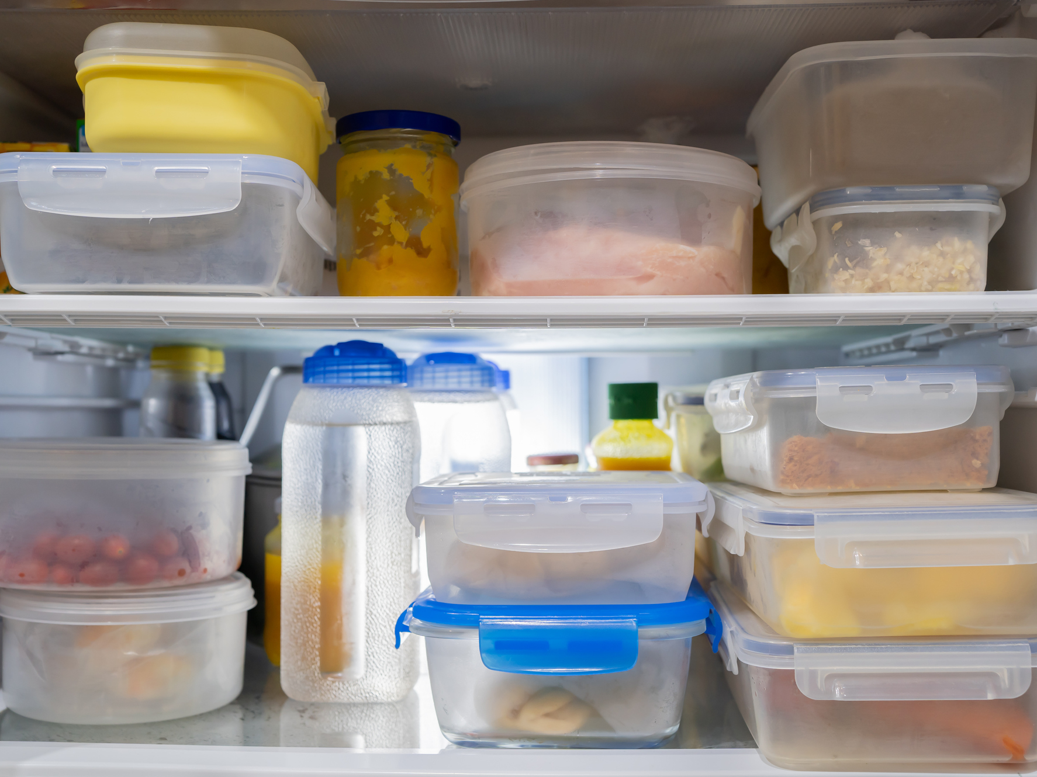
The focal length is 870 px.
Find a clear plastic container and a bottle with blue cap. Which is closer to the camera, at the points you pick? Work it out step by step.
Clear plastic container: at (896, 560), depth ≈ 47.0 cm
Bottle with blue cap: at (347, 527), depth ≈ 57.0 cm
Depths: 47.0 < 57.0
Answer: clear plastic container
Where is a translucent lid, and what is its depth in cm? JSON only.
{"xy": [899, 527], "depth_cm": 47.0}
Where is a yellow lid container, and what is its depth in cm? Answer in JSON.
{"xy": [201, 92], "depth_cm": 49.5}
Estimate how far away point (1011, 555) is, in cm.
46.5
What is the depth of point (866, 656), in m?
0.474
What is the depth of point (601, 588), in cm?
50.3
